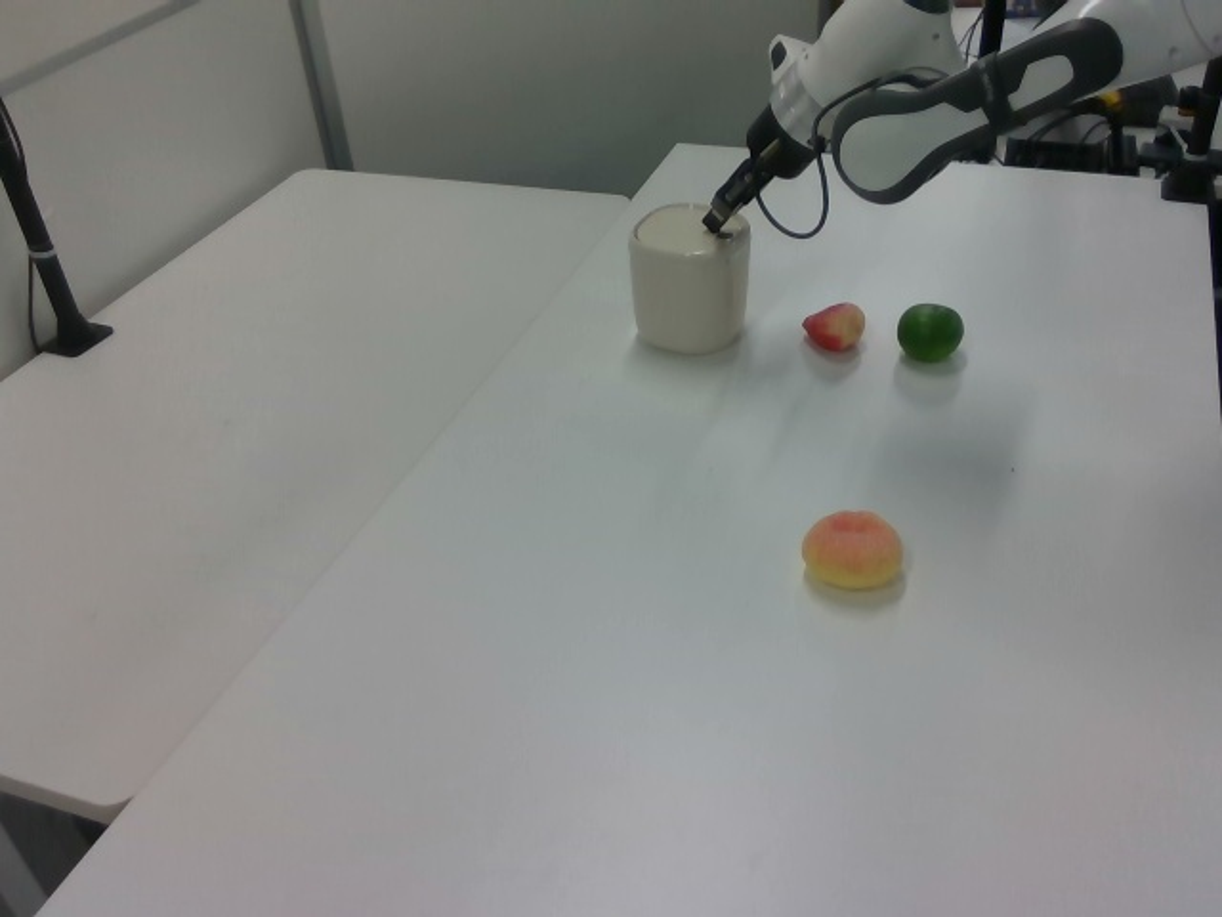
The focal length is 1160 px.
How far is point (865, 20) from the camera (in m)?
1.07
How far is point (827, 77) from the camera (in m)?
1.12
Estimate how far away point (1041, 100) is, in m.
0.96
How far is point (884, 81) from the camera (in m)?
1.11
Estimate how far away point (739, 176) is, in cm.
123.8
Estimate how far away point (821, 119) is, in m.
1.15
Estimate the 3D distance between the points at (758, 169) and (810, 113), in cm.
9.3
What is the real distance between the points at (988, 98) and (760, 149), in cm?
28.6
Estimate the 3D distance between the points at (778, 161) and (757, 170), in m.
0.03
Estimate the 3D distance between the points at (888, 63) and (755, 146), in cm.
17.4
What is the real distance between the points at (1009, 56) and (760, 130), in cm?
30.0
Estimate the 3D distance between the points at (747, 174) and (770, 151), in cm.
4.1
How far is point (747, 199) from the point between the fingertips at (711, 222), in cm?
7.5
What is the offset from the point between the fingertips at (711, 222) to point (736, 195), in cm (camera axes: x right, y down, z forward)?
1.8, -0.8, -10.2
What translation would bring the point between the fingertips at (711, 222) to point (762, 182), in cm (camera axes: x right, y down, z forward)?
4.8, -2.5, -9.1
